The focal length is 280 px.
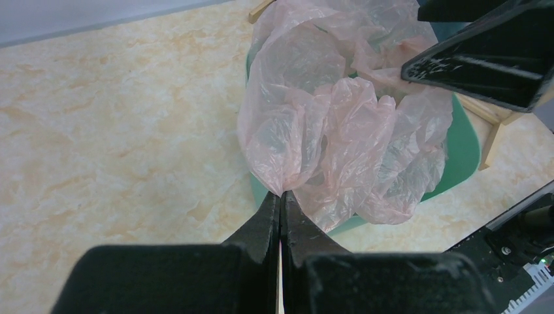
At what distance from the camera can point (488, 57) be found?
0.167 m

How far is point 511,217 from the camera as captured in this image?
525 mm

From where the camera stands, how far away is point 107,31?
59.6 cm

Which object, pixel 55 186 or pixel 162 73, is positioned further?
pixel 162 73

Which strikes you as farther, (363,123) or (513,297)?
(513,297)

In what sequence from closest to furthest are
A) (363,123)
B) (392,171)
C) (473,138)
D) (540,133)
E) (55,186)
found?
(363,123)
(392,171)
(473,138)
(55,186)
(540,133)

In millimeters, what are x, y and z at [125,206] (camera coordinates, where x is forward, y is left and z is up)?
(449, 250, -79)

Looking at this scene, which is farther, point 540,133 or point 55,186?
point 540,133

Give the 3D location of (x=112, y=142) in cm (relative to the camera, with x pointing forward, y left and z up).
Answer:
(49.1, 29.7, 2.5)

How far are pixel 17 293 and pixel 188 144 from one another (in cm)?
31.1

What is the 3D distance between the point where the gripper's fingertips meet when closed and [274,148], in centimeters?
2.4

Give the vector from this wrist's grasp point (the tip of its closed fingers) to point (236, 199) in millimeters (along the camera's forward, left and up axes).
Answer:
(330, 76, -53)

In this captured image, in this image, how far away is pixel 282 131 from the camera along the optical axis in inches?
6.12

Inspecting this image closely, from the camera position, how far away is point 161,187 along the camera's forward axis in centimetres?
47.0

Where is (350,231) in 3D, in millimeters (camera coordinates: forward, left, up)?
(483, -118, -127)

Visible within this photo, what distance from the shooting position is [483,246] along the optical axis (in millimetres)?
500

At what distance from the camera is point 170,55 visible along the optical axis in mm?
590

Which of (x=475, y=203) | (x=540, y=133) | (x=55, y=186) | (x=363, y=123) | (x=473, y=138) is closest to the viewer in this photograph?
(x=363, y=123)

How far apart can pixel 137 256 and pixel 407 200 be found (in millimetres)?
195

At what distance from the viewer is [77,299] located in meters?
0.030

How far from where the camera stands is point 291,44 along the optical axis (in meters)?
0.197

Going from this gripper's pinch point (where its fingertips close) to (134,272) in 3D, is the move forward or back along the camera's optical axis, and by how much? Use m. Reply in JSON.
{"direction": "back", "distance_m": 0.117}

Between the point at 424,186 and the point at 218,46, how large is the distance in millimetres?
550

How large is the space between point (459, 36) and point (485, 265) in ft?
1.564

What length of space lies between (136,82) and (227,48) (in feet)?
0.661

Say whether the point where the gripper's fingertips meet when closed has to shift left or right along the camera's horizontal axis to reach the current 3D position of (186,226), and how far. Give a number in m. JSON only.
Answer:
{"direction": "left", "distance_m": 0.152}

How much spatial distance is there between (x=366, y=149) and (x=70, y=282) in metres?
0.151
